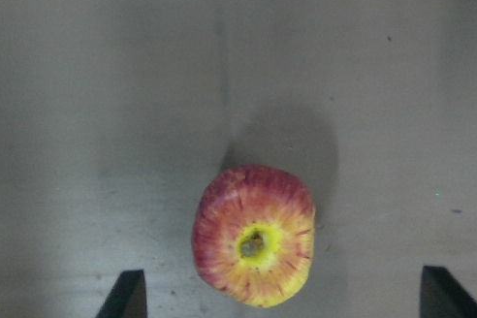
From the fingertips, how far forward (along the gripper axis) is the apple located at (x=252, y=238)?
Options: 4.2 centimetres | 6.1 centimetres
6.1 centimetres
